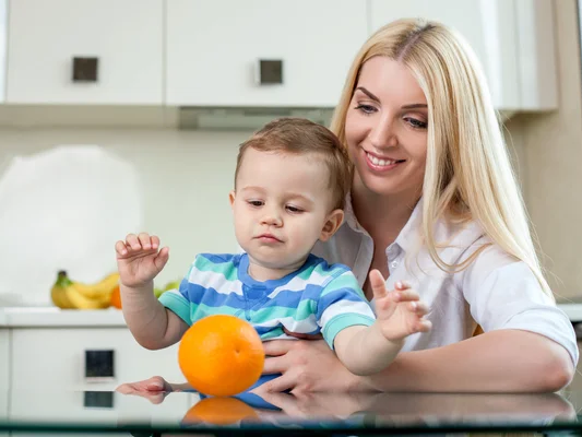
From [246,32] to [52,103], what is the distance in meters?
0.71

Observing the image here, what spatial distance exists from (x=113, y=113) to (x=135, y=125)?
199 mm

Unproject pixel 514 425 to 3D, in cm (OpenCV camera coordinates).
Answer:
(13, 12, 49)

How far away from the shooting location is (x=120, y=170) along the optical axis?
3280 millimetres

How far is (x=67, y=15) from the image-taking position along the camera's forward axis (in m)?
2.95

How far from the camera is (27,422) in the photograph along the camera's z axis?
19.3 inches

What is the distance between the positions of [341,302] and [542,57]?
231cm

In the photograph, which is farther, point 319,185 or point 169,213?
point 169,213

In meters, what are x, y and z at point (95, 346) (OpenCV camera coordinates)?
(-0.60, 0.40, 2.64)

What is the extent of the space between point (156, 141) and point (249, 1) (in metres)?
0.66

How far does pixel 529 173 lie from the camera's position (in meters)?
3.39

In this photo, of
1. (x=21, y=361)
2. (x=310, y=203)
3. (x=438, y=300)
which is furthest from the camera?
(x=21, y=361)

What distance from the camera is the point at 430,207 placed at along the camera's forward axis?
1.41 m

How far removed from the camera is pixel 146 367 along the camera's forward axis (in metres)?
2.66

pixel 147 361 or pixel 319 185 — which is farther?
pixel 147 361

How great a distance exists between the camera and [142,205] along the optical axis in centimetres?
328

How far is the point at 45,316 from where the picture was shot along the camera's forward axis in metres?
2.61

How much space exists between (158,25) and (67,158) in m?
0.66

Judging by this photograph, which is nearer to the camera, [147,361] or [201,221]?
[147,361]

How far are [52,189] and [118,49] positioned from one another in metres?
0.63

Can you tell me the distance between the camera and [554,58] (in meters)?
3.10

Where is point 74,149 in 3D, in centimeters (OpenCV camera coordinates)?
(-83, -26, 327)

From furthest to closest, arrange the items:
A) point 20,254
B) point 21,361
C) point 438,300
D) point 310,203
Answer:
point 20,254 → point 21,361 → point 438,300 → point 310,203
